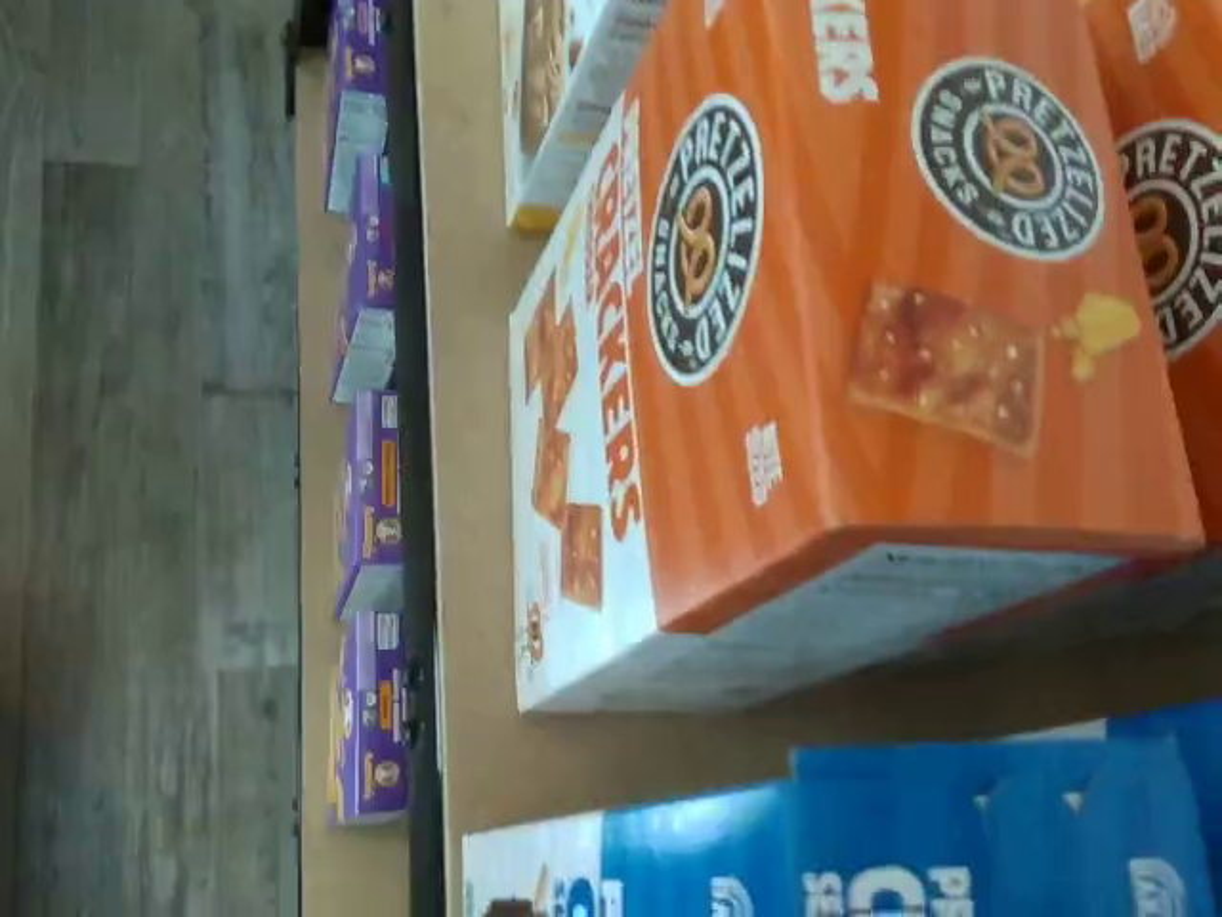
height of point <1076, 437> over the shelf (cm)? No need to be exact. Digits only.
21
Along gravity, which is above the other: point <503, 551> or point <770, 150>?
point <770, 150>
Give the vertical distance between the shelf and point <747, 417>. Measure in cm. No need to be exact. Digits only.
18
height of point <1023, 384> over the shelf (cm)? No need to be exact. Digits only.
21
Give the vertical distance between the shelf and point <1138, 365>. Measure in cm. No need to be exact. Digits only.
21
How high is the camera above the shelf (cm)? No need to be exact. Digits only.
36
